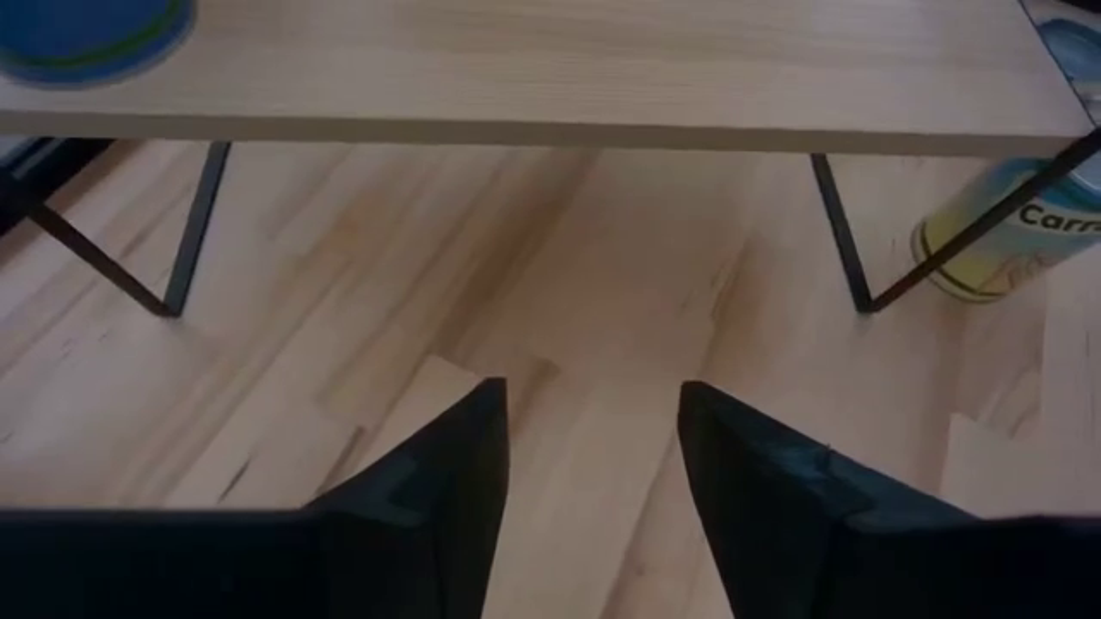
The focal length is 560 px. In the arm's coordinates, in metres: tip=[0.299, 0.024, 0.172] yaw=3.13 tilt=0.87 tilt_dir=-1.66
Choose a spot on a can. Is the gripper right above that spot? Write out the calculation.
Can: pixel (1053, 229)
Going straight down, the gripper lands at: (544, 540)
Gap right in the image ≈ 0.253 m
Gap up in the image ≈ 0.140 m
Image right, in the arm's axes = (cos(yaw), sin(yaw)) = (cos(3.13), sin(3.13)) = (-1.000, 0.012)
Image up, in the arm's axes = (-sin(yaw), cos(yaw)) = (-0.012, -1.000)
Move = gap right · image right + gap up · image up = 0.253 · (-1.000, 0.012) + 0.140 · (-0.012, -1.000) = (-0.255, -0.137) m
New position = tip + move = (0.299, 0.024) + (-0.255, -0.137) = (0.044, -0.113) m
Length of the move = √((-0.255)² + (-0.137)²) = 0.289 m
Lined up (within 0.02 m)? 0.289 ≥ 0.02, so no
